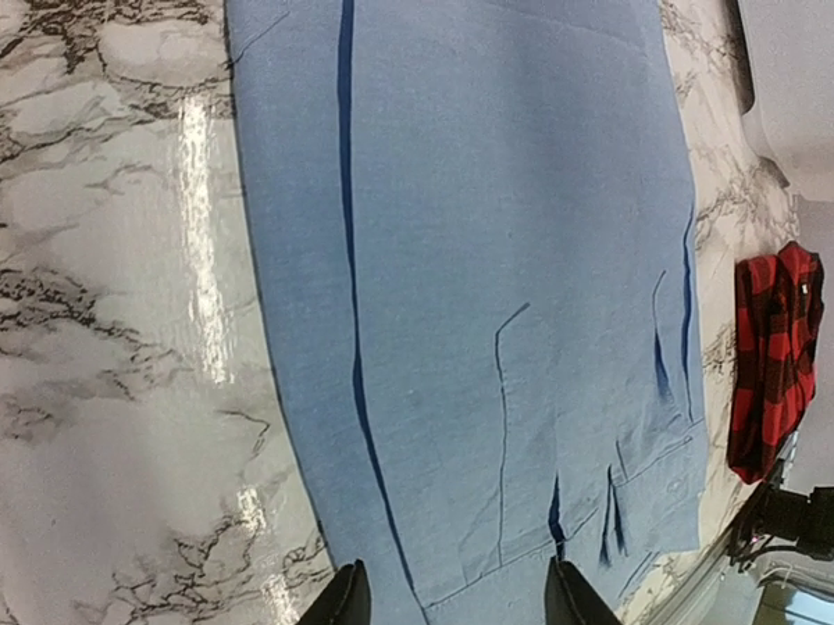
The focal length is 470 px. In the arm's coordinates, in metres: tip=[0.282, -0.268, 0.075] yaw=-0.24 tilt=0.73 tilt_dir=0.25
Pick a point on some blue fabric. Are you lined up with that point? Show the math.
Blue fabric: at (467, 179)
Spot straight below the gripper: (339, 494)
Offset right in the image ~ 0.056 m
Offset up in the image ~ 0.103 m
Image right, in the arm's axes = (cos(yaw), sin(yaw)) = (cos(-0.24), sin(-0.24)) = (0.971, -0.238)
Image up, in the arm's axes = (-sin(yaw), cos(yaw)) = (0.238, 0.971)
Move = offset right * image right + offset up * image up = 0.056 * (0.971, -0.238) + 0.103 * (0.238, 0.971) = (0.079, 0.087) m
New position = tip + move = (0.282, -0.268) + (0.079, 0.087) = (0.361, -0.181) m
Length of the move = sqrt(0.079**2 + 0.087**2) = 0.118 m
Lined up (within 0.02 m)? 0.118 >= 0.02, so no
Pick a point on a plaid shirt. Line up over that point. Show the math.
Plaid shirt: at (780, 306)
Spot straight below the gripper: (339, 494)
Offset right in the image ~ 0.379 m
Offset up in the image ~ 0.051 m
Image right, in the arm's axes = (cos(yaw), sin(yaw)) = (cos(-0.24), sin(-0.24)) = (0.971, -0.238)
Image up, in the arm's axes = (-sin(yaw), cos(yaw)) = (0.238, 0.971)
Move = offset right * image right + offset up * image up = 0.379 * (0.971, -0.238) + 0.051 * (0.238, 0.971) = (0.380, -0.041) m
New position = tip + move = (0.282, -0.268) + (0.380, -0.041) = (0.662, -0.309) m
Length of the move = sqrt(0.380**2 + (-0.041)**2) = 0.382 m
Lined up before moving (within 0.02 m)? 0.382 >= 0.02, so no
